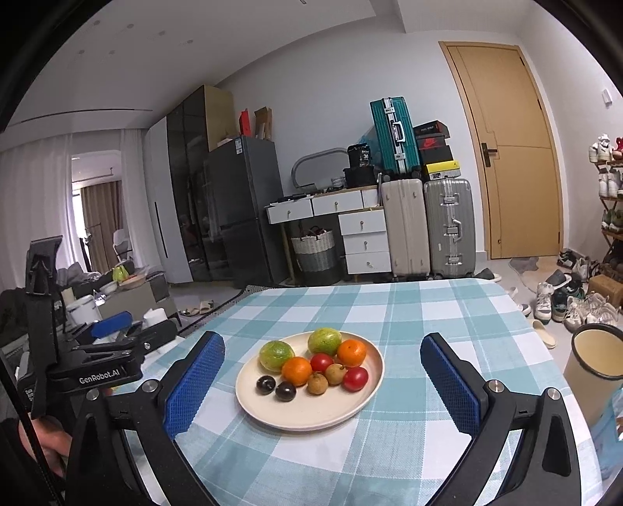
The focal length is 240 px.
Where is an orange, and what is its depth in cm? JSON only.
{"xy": [351, 352], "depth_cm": 30.7}
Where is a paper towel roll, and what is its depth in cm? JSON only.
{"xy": [156, 315], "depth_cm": 56.7}
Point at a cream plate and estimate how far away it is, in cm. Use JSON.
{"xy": [310, 412], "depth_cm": 24.7}
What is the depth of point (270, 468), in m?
0.173
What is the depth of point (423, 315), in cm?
41.7
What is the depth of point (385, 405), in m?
0.238
